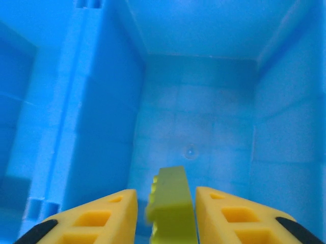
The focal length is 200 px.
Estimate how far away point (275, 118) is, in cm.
15.6
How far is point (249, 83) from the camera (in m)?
0.215
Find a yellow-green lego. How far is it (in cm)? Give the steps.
Pixel: (170, 204)
Opposite edges: (146, 210), (191, 204)
Span in pixels = √((191 − 146)² + (210 − 204)²) = 45 px
Real span ≈ 2.3 cm
Distance from the camera = focal length × real span ÷ span in pixels = 200 × 2.3 ÷ 45 = 10.2 cm
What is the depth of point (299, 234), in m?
0.054
